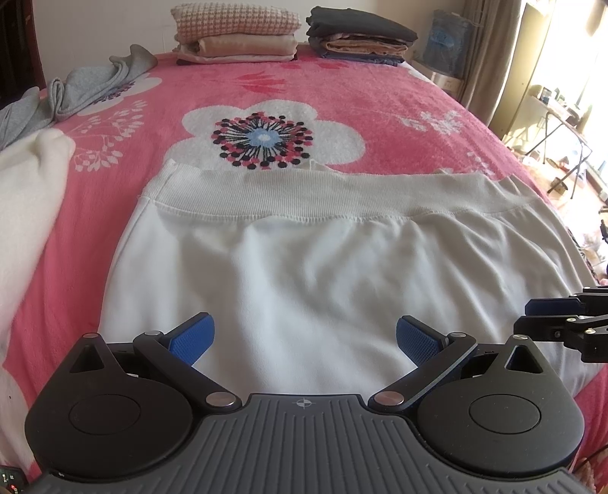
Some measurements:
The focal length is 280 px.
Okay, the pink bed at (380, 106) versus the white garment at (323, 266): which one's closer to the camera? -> white garment
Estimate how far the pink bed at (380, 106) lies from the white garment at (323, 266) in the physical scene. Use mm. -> 351
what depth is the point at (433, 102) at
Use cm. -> 48.5
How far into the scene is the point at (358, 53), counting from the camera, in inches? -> 23.6
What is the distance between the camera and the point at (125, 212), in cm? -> 23.4
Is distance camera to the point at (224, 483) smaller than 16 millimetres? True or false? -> False.
